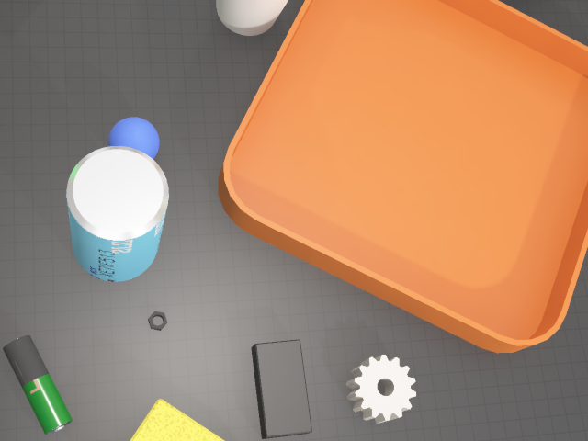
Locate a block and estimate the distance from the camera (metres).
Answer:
(281, 389), 0.649 metres

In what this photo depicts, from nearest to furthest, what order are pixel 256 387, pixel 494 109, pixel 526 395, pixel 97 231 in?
1. pixel 97 231
2. pixel 256 387
3. pixel 526 395
4. pixel 494 109

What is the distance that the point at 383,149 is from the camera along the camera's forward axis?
2.456 feet

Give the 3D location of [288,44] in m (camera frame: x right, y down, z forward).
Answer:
(-0.005, -0.147, 0.723)

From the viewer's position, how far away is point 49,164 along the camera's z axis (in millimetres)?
685

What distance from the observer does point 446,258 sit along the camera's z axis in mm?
729

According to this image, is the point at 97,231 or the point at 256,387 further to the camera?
the point at 256,387

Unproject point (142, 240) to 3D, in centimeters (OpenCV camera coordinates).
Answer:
(-10.1, 1.3, 57.6)

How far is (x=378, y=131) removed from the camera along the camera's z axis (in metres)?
0.75

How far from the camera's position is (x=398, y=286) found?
0.68 m

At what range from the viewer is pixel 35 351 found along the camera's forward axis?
0.62m

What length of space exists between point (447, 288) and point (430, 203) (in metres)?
0.08

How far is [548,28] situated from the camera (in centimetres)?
78.5

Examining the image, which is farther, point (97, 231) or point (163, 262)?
point (163, 262)

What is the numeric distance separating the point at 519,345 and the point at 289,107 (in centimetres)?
27.4

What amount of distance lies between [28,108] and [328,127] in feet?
0.81

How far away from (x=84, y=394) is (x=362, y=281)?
0.23 metres

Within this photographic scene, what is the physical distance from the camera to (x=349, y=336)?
2.276ft

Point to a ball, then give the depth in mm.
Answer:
(135, 135), 666 mm
